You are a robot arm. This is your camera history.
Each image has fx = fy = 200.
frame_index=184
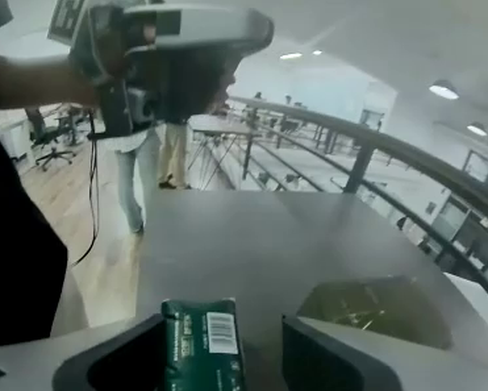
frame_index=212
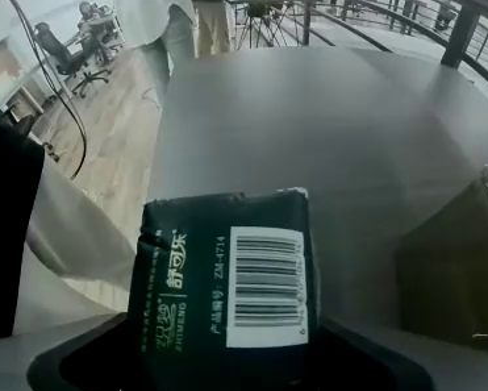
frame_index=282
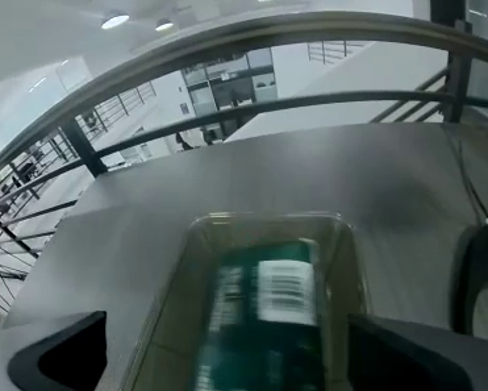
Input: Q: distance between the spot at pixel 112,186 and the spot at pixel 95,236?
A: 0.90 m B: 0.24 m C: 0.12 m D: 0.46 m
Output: B: 0.24 m
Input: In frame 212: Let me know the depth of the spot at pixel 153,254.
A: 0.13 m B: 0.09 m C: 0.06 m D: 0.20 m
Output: B: 0.09 m
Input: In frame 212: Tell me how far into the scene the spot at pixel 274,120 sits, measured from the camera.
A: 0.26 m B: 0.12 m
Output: A: 0.26 m
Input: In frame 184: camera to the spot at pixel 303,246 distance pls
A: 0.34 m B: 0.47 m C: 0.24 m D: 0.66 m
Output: B: 0.47 m
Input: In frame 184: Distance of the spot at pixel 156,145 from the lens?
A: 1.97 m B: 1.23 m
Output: B: 1.23 m
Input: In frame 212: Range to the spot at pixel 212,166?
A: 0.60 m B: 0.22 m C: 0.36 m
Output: B: 0.22 m
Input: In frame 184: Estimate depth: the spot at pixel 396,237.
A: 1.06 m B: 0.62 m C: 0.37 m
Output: B: 0.62 m
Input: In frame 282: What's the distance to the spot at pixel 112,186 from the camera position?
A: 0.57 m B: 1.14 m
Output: A: 0.57 m
